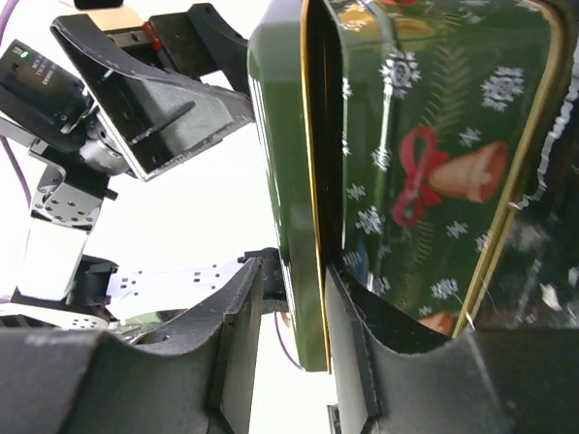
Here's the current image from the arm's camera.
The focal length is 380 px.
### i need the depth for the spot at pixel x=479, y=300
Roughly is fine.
I'd say 147 millimetres.

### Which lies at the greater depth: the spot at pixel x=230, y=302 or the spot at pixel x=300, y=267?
The spot at pixel x=300, y=267 is the farther one.

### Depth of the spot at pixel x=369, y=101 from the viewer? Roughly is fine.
Approximately 98 millimetres.

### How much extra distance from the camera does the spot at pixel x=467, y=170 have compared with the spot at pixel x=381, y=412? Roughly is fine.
By about 51 millimetres.

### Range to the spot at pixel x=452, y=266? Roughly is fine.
I'd say 138 millimetres.

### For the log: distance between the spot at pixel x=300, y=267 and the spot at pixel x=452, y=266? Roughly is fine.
It's about 56 millimetres.

